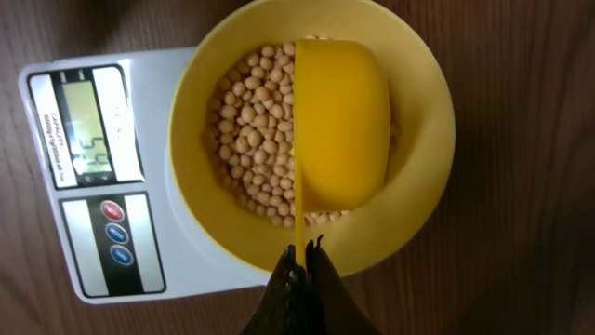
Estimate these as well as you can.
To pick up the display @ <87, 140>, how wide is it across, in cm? Around 2 cm
